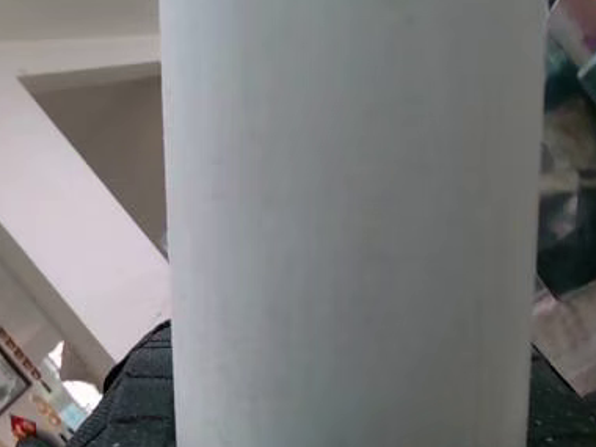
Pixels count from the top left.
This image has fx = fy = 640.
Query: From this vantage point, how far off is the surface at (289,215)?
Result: 5 centimeters
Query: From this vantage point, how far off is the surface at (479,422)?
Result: 6 centimeters
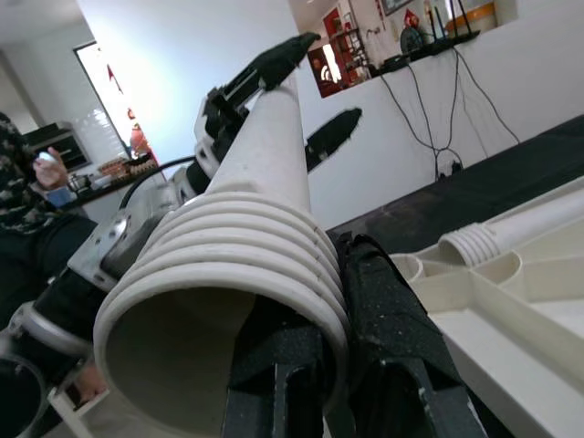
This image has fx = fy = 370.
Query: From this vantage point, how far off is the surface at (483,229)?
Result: 31 centimeters
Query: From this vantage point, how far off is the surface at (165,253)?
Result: 7 centimeters
